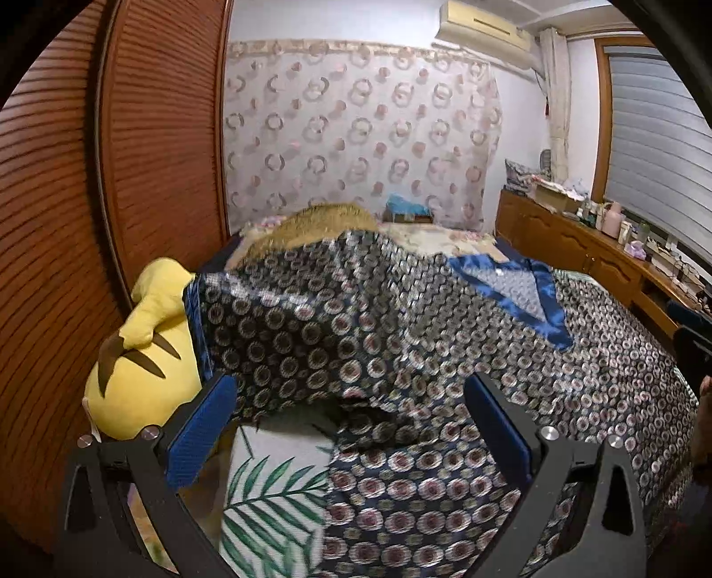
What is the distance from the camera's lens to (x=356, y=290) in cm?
24.4

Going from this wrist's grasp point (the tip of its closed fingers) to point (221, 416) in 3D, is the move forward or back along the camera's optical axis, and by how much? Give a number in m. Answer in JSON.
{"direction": "back", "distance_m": 0.037}

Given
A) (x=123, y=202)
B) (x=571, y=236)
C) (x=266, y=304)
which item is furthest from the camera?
(x=571, y=236)

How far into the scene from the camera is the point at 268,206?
2.025 meters

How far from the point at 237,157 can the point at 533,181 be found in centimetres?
225.9

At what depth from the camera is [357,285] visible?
0.250 metres

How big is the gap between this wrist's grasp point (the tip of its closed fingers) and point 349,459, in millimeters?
80

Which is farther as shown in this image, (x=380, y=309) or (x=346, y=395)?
(x=380, y=309)

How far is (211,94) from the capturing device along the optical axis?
0.796 m

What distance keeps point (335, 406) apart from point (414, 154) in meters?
2.110

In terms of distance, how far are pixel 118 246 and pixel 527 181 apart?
7.942 ft

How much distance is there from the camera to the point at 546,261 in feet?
5.066

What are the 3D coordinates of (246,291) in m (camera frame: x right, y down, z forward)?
(-0.088, -0.006, 0.225)

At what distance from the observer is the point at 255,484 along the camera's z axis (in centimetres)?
14.3

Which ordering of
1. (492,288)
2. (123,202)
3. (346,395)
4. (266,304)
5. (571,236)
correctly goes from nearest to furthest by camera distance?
(346,395) < (266,304) < (492,288) < (123,202) < (571,236)

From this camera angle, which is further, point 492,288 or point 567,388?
point 492,288

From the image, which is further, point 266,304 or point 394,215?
point 394,215

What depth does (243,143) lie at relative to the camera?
1756 mm

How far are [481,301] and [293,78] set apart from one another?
209.2 centimetres

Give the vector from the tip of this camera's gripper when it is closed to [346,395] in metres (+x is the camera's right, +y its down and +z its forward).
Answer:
(-0.002, 0.032, 0.054)

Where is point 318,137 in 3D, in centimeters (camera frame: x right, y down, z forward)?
(-22.7, -119.5, 177.7)

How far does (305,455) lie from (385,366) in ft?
0.290

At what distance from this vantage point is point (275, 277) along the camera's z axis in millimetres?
274

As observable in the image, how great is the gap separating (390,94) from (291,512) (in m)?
2.252

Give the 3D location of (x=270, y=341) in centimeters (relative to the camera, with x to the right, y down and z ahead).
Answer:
(-6.2, 3.3, 21.0)

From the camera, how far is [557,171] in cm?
155.6

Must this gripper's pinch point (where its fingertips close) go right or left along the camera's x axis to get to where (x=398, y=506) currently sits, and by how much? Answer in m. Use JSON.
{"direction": "right", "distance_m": 0.030}
